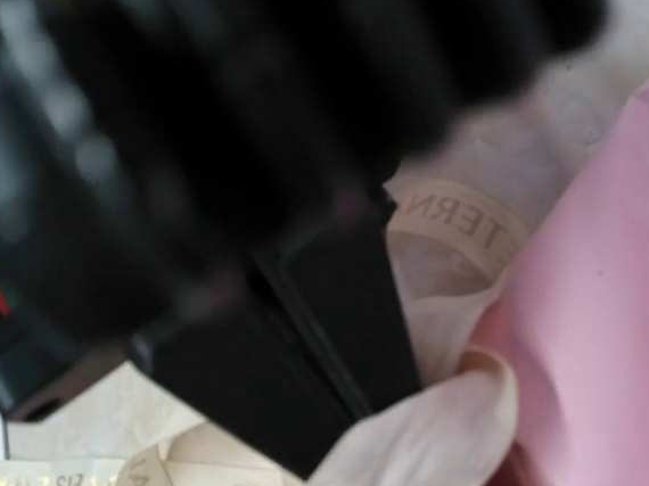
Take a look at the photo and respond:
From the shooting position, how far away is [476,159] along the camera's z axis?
0.705ft

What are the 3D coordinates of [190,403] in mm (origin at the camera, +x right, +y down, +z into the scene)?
(-21, 25, 89)

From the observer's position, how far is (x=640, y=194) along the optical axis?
131mm

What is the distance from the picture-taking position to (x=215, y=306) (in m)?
0.09

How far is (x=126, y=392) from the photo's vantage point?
24.4 cm

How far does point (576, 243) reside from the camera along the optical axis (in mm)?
128

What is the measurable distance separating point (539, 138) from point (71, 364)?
0.18m

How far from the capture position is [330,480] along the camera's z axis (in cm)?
9.3

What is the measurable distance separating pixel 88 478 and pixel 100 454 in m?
0.01

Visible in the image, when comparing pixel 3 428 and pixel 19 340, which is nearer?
pixel 19 340

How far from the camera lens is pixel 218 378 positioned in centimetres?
9.0

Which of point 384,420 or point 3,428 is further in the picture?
point 3,428

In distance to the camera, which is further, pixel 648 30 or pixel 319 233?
pixel 648 30

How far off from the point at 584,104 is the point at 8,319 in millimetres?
200

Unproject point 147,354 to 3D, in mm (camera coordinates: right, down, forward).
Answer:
(-27, 17, 87)

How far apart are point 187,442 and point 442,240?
0.411 feet

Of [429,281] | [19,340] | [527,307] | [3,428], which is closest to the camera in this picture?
[19,340]

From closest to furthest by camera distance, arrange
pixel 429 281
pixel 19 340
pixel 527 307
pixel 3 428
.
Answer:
pixel 19 340 < pixel 527 307 < pixel 429 281 < pixel 3 428

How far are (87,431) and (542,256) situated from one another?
0.692 ft

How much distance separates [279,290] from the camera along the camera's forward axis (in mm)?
95

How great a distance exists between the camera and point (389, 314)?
99mm

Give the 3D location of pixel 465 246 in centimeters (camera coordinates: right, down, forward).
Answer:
(4.9, 0.1, 19.9)
